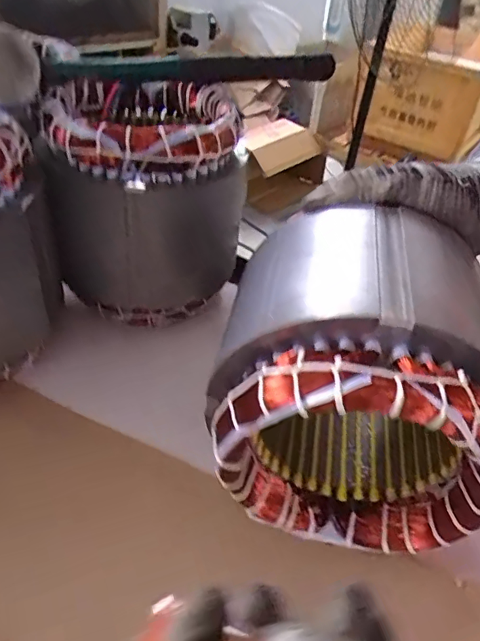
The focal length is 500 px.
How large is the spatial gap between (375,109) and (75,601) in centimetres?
266.5

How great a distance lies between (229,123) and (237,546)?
29.1 cm

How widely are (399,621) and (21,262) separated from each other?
296mm

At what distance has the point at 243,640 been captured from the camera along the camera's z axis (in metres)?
0.167

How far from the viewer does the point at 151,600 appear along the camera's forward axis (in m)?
0.304

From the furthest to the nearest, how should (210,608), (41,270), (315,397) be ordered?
(41,270) → (315,397) → (210,608)

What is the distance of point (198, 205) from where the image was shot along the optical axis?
0.379 metres

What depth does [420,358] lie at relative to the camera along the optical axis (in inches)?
8.43

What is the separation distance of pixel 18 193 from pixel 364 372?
0.239 m

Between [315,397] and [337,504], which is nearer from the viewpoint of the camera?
[315,397]

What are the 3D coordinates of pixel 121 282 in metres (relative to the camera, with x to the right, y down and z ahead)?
(-0.100, -0.032, 0.419)

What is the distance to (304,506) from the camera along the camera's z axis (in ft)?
0.923

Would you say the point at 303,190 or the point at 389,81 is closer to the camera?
the point at 303,190

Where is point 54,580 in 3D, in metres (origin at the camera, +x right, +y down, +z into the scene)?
(-0.115, 0.162, 0.308)

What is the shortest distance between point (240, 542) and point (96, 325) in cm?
19.6

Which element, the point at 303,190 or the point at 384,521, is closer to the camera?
the point at 384,521

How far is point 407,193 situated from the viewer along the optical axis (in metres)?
0.282

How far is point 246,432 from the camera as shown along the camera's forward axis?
8.81 inches

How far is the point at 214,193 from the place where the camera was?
383 millimetres

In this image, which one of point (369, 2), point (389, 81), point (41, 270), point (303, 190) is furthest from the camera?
point (389, 81)

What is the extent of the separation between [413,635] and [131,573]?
0.170 metres

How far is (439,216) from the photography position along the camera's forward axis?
0.289 metres

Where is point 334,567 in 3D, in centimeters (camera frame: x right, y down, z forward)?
(5.8, 15.2, 30.6)
